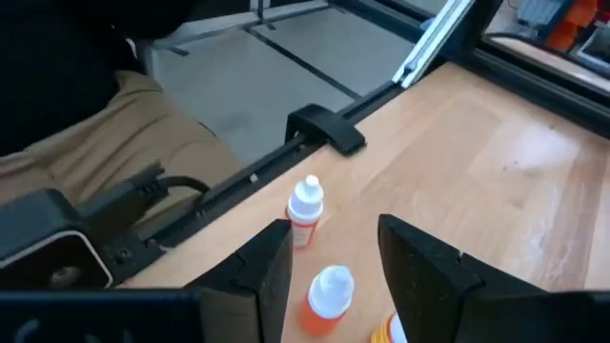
1. What lateral offset do the fingertips have to make up to be aligned with the white cap @ (331, 290)?
With respect to the gripper tips, the lateral displacement of the white cap @ (331, 290) is 0.001 metres left.
2. Based on the hand-eye camera, up or down to aim at the white cap @ (331, 290)?
In this camera frame, the fingers aim at the white cap @ (331, 290) once they move down.
